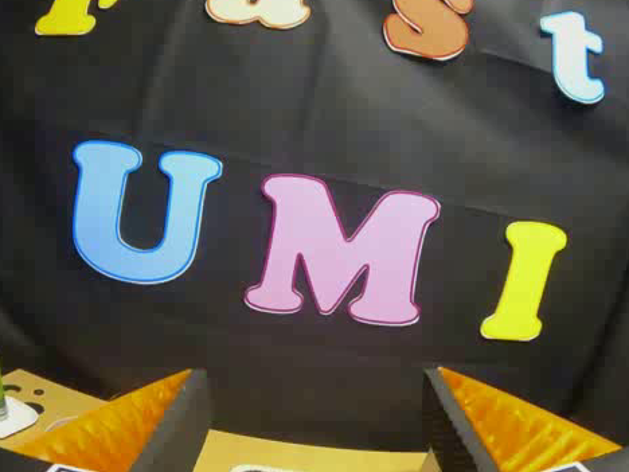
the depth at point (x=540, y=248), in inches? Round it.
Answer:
33 inches
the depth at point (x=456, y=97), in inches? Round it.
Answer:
32 inches
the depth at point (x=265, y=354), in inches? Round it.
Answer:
34 inches
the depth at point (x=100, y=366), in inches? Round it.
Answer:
35 inches
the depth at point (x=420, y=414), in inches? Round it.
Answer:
34 inches
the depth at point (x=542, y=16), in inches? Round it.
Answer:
31 inches
